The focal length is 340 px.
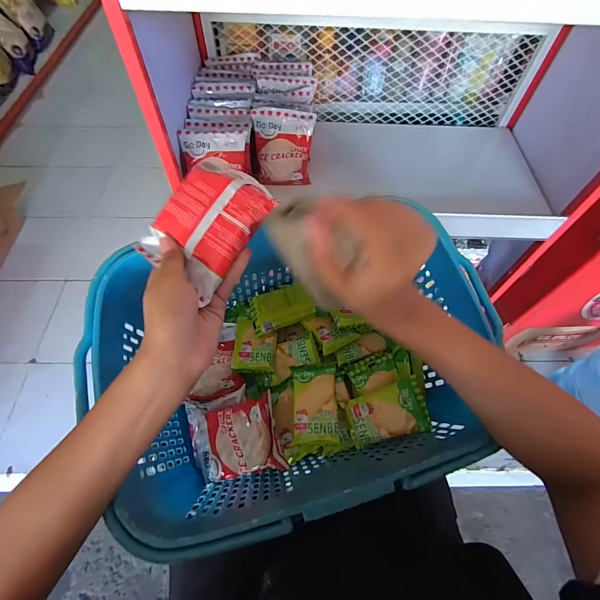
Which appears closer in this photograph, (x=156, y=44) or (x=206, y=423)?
(x=206, y=423)

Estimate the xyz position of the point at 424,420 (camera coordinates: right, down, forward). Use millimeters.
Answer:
(143, 139, 386)

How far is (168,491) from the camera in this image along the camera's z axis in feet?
1.108

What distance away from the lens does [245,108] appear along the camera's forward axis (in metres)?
0.514

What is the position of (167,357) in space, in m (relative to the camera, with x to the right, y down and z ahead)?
(-0.092, 0.040, 0.235)

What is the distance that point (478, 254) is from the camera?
62.9 cm

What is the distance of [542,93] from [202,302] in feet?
2.281

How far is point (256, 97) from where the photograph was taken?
527mm

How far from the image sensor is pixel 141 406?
233 millimetres

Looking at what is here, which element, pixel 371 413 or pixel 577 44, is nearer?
pixel 371 413

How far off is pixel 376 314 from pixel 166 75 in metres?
0.571

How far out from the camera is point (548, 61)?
566 mm

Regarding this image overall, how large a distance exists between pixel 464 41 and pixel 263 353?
621mm

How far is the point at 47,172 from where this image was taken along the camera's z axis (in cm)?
147.7

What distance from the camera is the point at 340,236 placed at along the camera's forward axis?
0.203 meters

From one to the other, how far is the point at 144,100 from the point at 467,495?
120.5cm

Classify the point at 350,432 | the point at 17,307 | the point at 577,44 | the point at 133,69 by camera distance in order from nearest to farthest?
1. the point at 133,69
2. the point at 350,432
3. the point at 577,44
4. the point at 17,307

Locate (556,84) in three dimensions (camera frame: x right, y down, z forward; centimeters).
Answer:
(42.7, -36.0, 56.0)

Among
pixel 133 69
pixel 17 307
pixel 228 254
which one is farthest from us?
pixel 17 307

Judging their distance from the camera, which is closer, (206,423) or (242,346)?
(206,423)

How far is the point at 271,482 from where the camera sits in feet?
1.210

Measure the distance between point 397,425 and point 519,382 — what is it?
154 mm

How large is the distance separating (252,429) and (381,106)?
2.053ft
